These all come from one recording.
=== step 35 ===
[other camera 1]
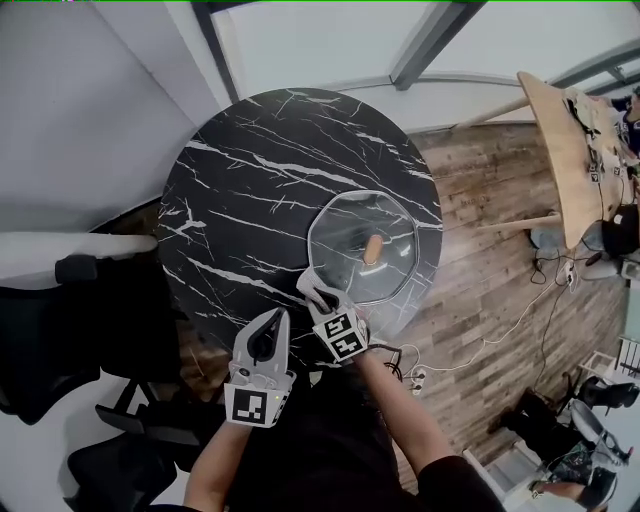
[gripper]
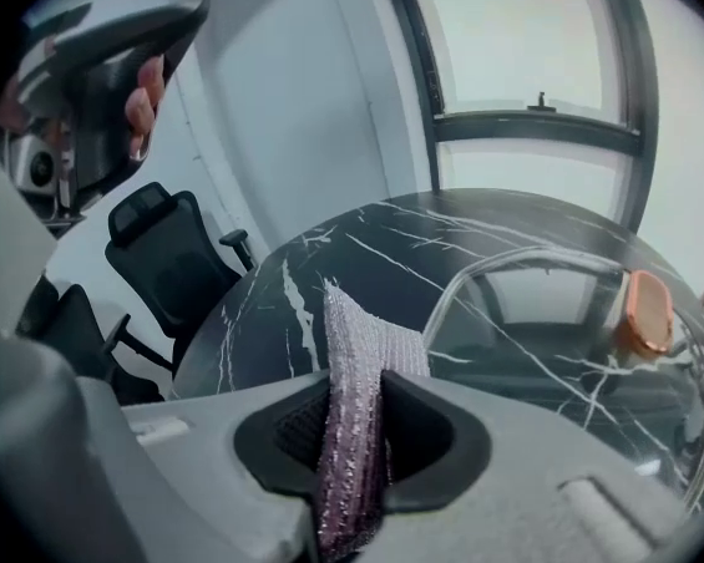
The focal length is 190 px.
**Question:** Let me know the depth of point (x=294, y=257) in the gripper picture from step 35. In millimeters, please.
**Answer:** Approximately 376 mm.

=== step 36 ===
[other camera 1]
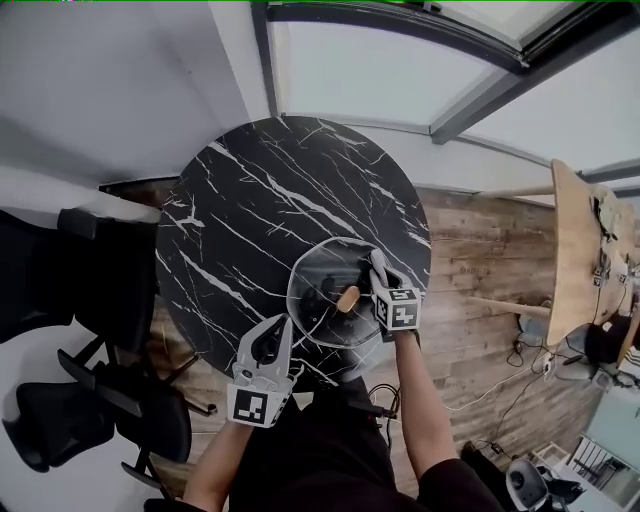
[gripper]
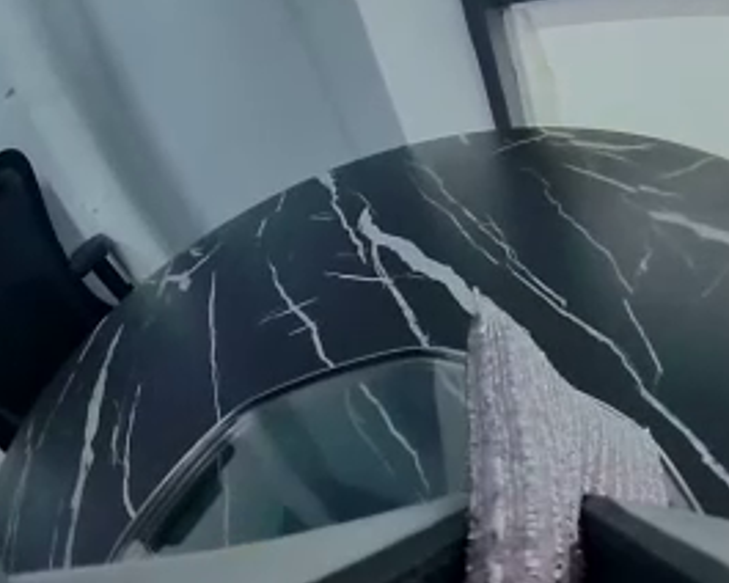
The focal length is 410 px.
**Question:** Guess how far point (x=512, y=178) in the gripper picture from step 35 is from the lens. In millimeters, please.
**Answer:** The camera is 559 mm from point (x=512, y=178) in the gripper picture from step 35.

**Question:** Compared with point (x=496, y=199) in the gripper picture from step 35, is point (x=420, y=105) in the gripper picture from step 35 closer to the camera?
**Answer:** No

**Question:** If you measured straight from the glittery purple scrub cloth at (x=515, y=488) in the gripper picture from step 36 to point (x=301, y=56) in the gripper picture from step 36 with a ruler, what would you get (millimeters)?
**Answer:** 621 mm

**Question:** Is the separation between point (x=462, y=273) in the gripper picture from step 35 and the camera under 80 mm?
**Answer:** No

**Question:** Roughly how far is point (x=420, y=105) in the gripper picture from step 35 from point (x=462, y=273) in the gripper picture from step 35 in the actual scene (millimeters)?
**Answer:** roughly 703 mm

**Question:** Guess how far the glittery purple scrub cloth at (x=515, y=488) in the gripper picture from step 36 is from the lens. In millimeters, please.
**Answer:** Depth: 81 mm.

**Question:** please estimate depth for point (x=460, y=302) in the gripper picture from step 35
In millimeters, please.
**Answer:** Roughly 167 mm from the viewpoint.

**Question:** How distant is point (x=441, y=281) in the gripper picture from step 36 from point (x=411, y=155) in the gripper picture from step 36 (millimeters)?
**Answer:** It comes to 287 mm.

